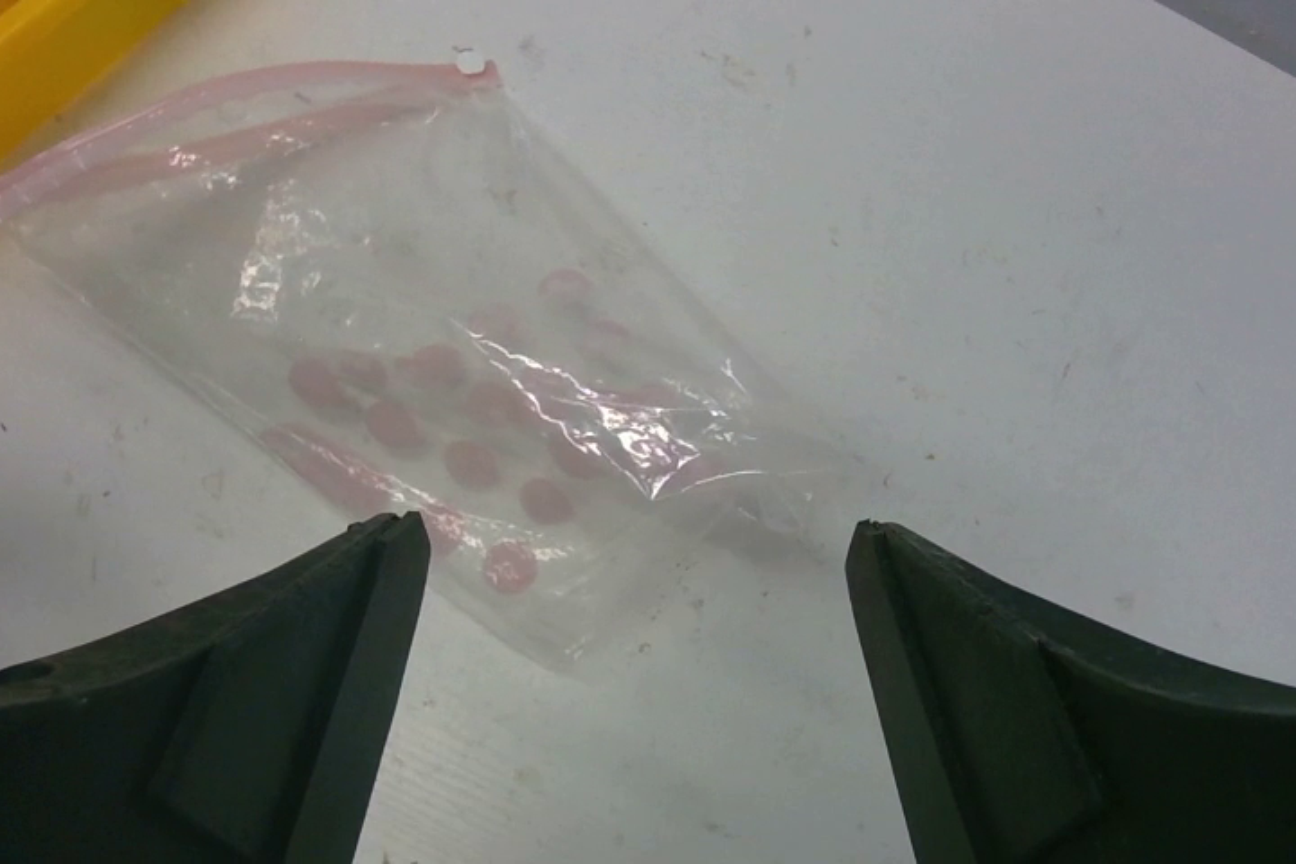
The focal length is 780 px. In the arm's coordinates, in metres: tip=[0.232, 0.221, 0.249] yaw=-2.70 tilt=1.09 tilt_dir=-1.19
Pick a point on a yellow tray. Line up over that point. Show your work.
Yellow tray: at (53, 44)
Going straight down, the gripper lands at: (587, 573)
Gap right in the picture ≈ -0.263 m
Gap up in the picture ≈ 0.248 m
Picture right, in the arm's axes = (cos(yaw), sin(yaw)) = (cos(-2.70), sin(-2.70)) = (-0.904, -0.427)
Picture up, in the arm's axes = (-sin(yaw), cos(yaw)) = (0.427, -0.904)
Move = gap right × picture right + gap up × picture up = -0.263 × (-0.904, -0.427) + 0.248 × (0.427, -0.904) = (0.344, -0.112) m
New position = tip + move = (0.232, 0.221) + (0.344, -0.112) = (0.576, 0.109) m
Distance to move = √(0.344² + (-0.112)²) = 0.362 m
Already lined up (within 0.02 m)? 0.362 ≥ 0.02, so no
